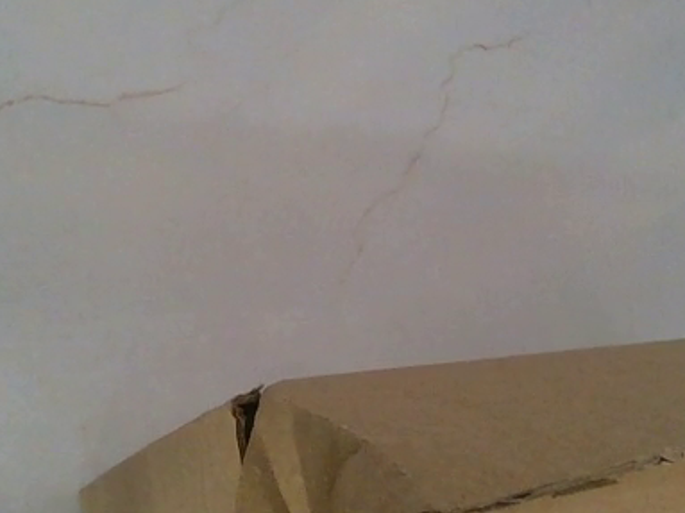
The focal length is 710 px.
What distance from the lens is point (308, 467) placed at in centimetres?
9.6

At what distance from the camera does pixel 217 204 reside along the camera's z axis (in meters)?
0.302

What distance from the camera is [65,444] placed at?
243 millimetres

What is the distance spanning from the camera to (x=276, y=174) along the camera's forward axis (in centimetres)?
32.0

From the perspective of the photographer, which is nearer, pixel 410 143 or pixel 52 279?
pixel 52 279

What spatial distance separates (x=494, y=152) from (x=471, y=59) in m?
0.057

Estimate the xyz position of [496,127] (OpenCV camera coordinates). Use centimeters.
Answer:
(8.5, -7.1, 39.6)

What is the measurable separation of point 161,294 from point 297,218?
2.85 inches

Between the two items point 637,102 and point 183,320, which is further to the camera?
point 637,102

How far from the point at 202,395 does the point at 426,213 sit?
0.483 feet

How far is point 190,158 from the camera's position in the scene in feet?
0.992

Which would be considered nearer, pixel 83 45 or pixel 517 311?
pixel 83 45

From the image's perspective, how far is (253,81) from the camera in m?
0.330

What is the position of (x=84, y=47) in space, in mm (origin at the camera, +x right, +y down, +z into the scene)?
(-108, -87, 296)

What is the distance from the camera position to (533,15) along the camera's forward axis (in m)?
0.444

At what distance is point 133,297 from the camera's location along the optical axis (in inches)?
10.69

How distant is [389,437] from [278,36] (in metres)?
0.288
